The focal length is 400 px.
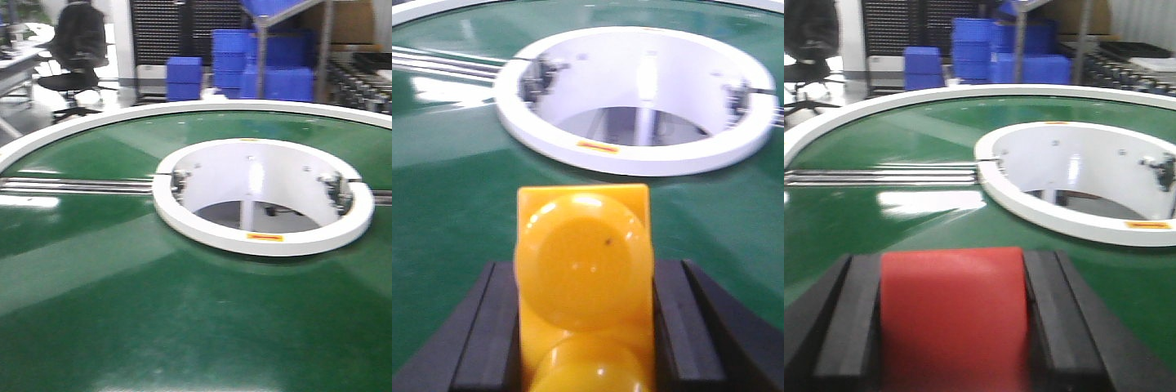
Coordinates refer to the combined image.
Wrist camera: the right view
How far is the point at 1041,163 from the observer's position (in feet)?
4.387

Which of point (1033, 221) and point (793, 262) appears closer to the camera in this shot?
point (793, 262)

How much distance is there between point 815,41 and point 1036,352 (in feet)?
13.208

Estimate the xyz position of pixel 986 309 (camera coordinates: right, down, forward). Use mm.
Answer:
(2, 28, 100)

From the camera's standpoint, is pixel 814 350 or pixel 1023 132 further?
pixel 1023 132

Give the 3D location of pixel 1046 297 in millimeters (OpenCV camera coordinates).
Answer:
(16, 24, 98)

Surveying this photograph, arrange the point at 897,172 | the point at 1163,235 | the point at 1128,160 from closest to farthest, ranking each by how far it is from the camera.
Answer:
1. the point at 1163,235
2. the point at 897,172
3. the point at 1128,160

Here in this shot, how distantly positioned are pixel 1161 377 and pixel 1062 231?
725mm

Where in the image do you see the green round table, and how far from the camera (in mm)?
(882, 221), 807 mm

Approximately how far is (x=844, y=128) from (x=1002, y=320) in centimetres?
130.0

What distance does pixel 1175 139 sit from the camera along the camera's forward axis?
1.338m

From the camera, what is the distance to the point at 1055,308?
0.311 ft

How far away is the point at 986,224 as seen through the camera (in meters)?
0.817

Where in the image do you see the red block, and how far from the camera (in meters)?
[953, 313], 0.099 meters

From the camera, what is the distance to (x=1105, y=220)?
2.465 feet

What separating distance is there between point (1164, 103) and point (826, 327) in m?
1.801

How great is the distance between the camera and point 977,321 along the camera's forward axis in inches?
3.95

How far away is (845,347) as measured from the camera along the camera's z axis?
82 mm

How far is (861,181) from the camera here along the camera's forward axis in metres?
0.966
